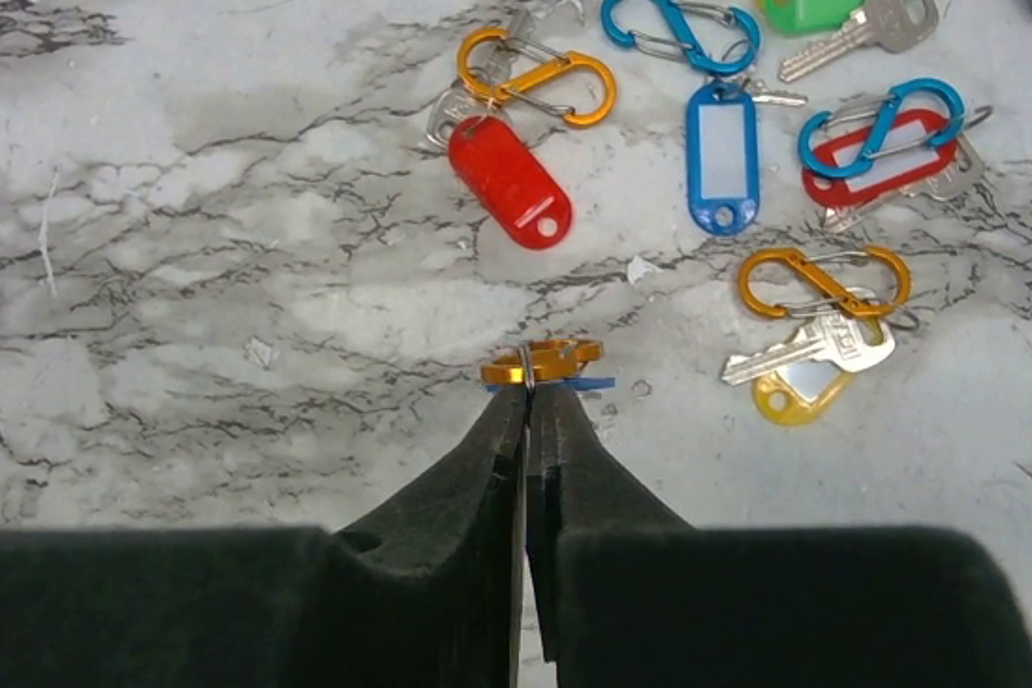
**Is the width of the red tag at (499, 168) under 3.4 cm?
[1] Yes
[2] No**
1

**With the red tag as the reference, is the orange clip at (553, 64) down or up on screen?
[1] down
[2] up**
2

